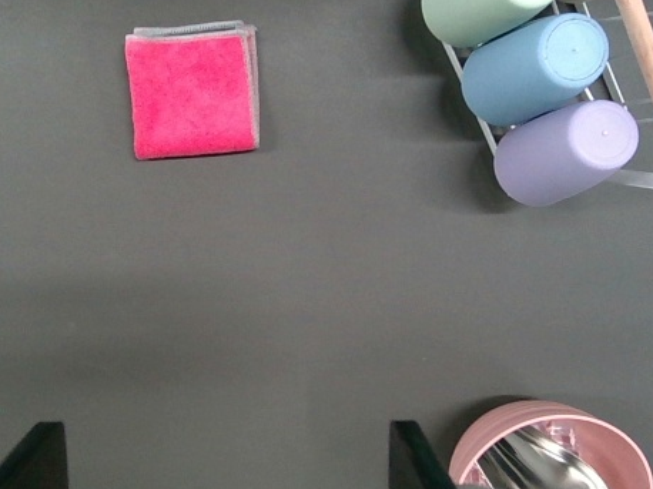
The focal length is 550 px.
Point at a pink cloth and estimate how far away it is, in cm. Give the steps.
Position in the image: (194, 87)
Edge pixels: (189, 26), (198, 154)
Apparent size = sqrt((198 - 189)^2 + (154 - 26)^2) = 128 px
True size: about 12.2 cm
Depth = focal length * true size / apparent size = 550 * 12.2 / 128 = 52.4 cm
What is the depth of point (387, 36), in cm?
53.3
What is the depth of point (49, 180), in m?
0.565
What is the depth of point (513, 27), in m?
0.427
